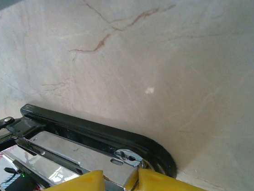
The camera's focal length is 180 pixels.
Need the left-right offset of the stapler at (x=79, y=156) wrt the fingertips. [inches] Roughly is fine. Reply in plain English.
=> Measured sideways from the fingers, the position of the stapler at (x=79, y=156) is 1 inch to the left.
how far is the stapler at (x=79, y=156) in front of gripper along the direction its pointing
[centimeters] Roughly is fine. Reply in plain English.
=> The fingertips would come level with the stapler at (x=79, y=156) after a forward move of 2 centimeters.
